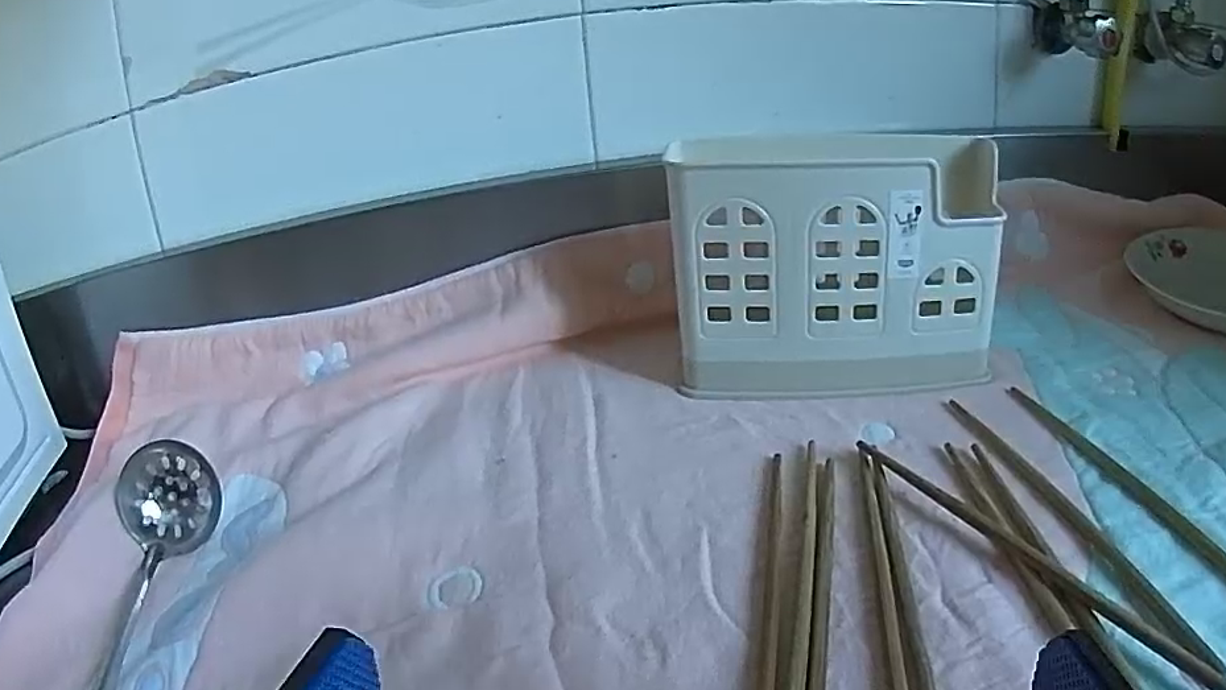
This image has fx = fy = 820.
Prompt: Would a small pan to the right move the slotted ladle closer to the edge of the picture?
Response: yes

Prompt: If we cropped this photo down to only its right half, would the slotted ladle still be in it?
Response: no

